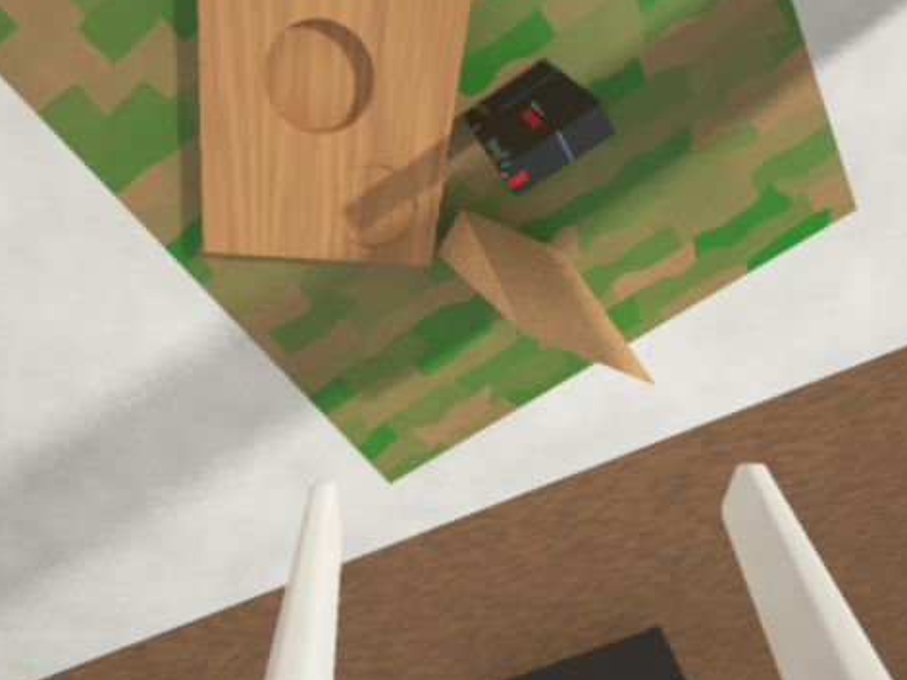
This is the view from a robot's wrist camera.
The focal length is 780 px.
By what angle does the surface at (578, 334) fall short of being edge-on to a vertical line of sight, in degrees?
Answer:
approximately 0 degrees
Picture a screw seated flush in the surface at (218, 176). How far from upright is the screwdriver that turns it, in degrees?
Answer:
approximately 0 degrees
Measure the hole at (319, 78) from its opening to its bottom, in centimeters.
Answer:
approximately 1.1 centimeters
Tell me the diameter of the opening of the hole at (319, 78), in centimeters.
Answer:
approximately 5.1 centimeters
